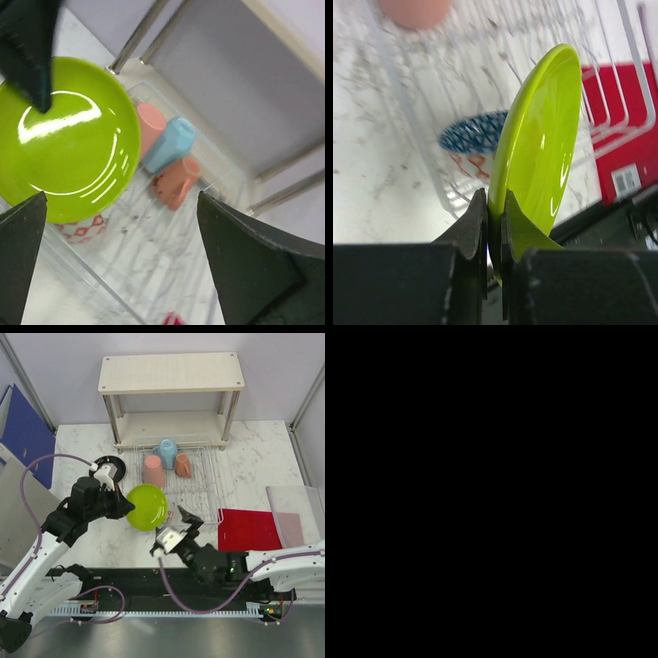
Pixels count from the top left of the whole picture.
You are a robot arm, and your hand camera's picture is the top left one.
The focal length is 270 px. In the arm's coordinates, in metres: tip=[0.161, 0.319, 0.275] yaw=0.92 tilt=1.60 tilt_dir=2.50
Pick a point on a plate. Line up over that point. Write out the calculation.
Plate: at (62, 139)
Spot straight below the gripper: (22, 307)
Gap right in the picture ≈ -0.026 m, ignoring height (the point only appears right of the landing spot because of the viewpoint)
Gap up in the picture ≈ 0.106 m
Picture right, in the arm's axes = (cos(yaw), sin(yaw)) = (cos(0.92), sin(0.92)) = (0.606, 0.796)
Picture up, in the arm's axes = (-sin(yaw), cos(yaw)) = (-0.796, 0.606)
Move = gap right * picture right + gap up * picture up = -0.026 * (0.606, 0.796) + 0.106 * (-0.796, 0.606) = (-0.100, 0.044) m
New position = tip + move = (0.161, 0.319) + (-0.100, 0.044) = (0.061, 0.363) m
Distance to move = sqrt((-0.100)^2 + 0.044^2) = 0.109 m
Already lined up (within 0.02 m)? 0.109 >= 0.02, so no
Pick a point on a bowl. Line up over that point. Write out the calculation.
Bowl: at (82, 226)
Spot straight below the gripper: (22, 307)
Gap right in the picture ≈ 0.029 m
Gap up in the picture ≈ 0.063 m
Picture right, in the arm's axes = (cos(yaw), sin(yaw)) = (cos(0.92), sin(0.92)) = (0.606, 0.796)
Picture up, in the arm's axes = (-sin(yaw), cos(yaw)) = (-0.796, 0.606)
Move = gap right * picture right + gap up * picture up = 0.029 * (0.606, 0.796) + 0.063 * (-0.796, 0.606) = (-0.033, 0.061) m
New position = tip + move = (0.161, 0.319) + (-0.033, 0.061) = (0.128, 0.380) m
Distance to move = sqrt((-0.033)^2 + 0.061^2) = 0.069 m
Already lined up (within 0.02 m)? 0.069 >= 0.02, so no
